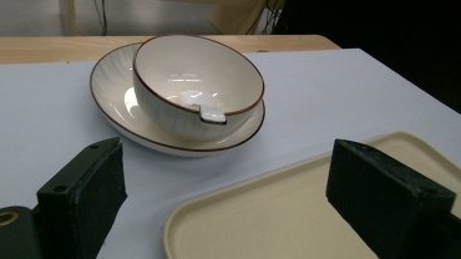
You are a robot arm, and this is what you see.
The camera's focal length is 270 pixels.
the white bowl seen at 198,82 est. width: 109 mm.
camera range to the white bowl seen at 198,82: 277 mm.
